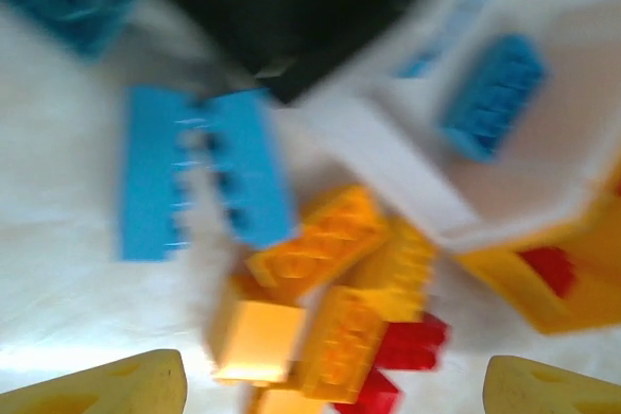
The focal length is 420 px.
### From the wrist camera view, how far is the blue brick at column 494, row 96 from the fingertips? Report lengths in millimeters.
about 186 mm

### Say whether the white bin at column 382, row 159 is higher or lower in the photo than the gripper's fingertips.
higher

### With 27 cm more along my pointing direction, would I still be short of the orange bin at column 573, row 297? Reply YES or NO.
NO

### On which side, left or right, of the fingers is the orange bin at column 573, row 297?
right

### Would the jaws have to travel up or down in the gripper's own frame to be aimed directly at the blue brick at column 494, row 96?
up

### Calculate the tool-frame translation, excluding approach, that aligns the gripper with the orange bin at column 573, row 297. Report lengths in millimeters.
right by 161 mm, down by 98 mm

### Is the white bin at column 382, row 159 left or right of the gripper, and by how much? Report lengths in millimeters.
right by 20 mm

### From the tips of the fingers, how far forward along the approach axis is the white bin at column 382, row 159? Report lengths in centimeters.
about 11 cm

